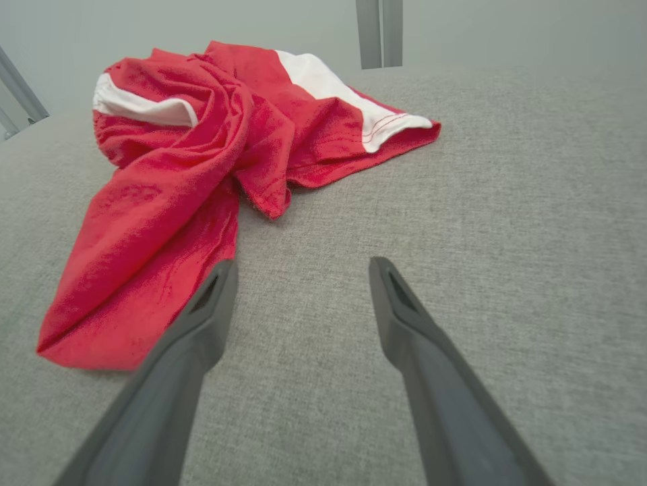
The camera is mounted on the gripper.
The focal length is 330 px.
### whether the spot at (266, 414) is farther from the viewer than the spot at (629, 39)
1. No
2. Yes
1

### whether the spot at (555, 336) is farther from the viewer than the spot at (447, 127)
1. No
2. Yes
1

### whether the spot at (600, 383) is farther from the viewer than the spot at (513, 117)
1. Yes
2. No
2

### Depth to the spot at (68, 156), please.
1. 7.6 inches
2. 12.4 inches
2

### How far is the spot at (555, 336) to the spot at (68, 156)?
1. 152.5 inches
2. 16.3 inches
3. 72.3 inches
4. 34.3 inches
2

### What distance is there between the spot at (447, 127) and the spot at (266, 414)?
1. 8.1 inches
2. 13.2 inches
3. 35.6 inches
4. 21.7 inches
1

